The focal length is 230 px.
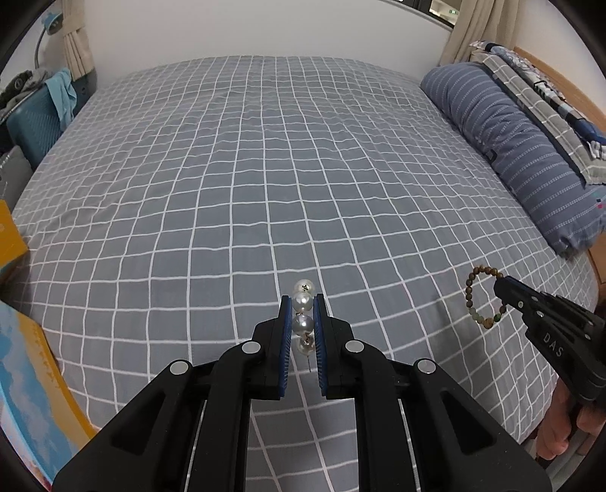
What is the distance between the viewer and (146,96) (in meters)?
0.52

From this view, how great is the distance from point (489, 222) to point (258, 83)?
73.8 cm

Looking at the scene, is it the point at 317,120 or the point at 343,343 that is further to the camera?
the point at 317,120

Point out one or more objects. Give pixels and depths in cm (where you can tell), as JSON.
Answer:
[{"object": "folded patterned quilt", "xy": [549, 83]}, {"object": "bed", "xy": [265, 159], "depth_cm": 38.1}, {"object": "blue striped pillow", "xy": [511, 144]}]

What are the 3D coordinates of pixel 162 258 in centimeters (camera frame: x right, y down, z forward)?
(-16.6, 1.1, 24.5)

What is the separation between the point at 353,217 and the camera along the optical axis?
321mm

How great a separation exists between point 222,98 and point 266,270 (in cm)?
55.7

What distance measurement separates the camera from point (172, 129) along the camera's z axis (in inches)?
16.84

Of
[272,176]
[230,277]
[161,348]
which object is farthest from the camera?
[272,176]

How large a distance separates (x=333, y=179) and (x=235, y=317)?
263 mm

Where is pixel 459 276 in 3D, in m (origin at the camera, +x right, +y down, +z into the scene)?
(0.228, 0.040, 0.279)

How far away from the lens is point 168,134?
1.361ft

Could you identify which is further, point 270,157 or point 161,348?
point 270,157

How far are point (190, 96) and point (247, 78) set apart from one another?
200 millimetres

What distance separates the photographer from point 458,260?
11.66 inches

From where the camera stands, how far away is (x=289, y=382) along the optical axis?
0.628ft

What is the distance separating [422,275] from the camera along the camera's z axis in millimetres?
273

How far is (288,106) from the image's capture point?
1.732ft
